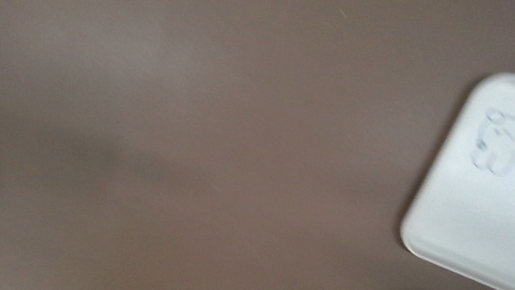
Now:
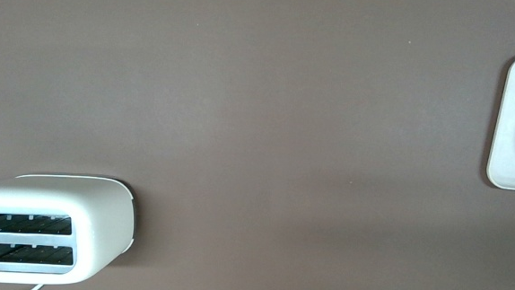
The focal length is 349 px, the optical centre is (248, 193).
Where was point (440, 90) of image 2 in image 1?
[369, 94]
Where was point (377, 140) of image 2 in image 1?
[264, 139]
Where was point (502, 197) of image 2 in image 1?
[414, 266]
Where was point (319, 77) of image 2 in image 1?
[205, 29]
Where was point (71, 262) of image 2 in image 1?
out of view
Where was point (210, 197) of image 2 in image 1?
[36, 151]
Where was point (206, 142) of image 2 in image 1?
[42, 78]
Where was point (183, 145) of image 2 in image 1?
[12, 74]
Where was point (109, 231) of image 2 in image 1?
out of view
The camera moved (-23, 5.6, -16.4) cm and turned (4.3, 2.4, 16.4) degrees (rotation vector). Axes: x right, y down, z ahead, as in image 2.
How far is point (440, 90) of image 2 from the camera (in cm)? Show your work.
Same point in image 1: (369, 94)
Lens distortion: small
Without the rotation = (369, 94) rotated by (-4.3, -2.4, -16.4) degrees = (323, 96)
Shift in x = 323 - 440 = -117 px
Pixels from centre = 323 - 248 = 75 px
Depth = (focal length * move right - pixels from centre * move ahead) / shift = (349 * (-23) - 75 * (-16.4)) / (-117) = (-8027 - (-1230)) / (-117) = -6797 / (-117) = 58.1 cm
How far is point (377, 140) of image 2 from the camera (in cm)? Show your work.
Same point in image 1: (264, 139)
Lens distortion: small
Without the rotation = (264, 139) rotated by (-4.3, -2.4, -16.4) degrees = (237, 165)
Shift in x = 237 - 377 = -140 px
Pixels from centre = 237 - 248 = -11 px
Depth = (focal length * move right - pixels from centre * move ahead) / shift = (349 * (-23) - (-11) * (-16.4)) / (-140) = (-8027 - 180.4) / (-140) = -8207.4 / (-140) = 58.6 cm
